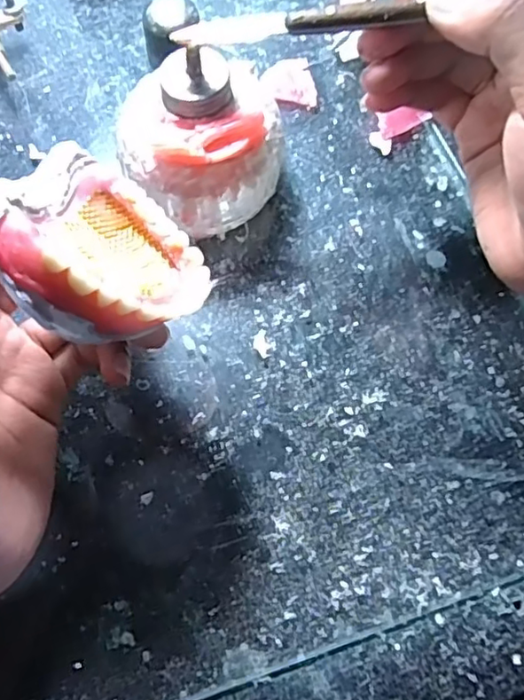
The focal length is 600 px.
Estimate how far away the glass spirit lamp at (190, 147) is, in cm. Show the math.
Edges: (142, 77), (270, 199)
True size ≈ 7.8 cm
Size in pixels = √((270 - 142)² + (199 - 77)²) = 177 px
Depth = focal length · true size / size in pixels = 600 · 7.8 / 177 = 26.4 cm
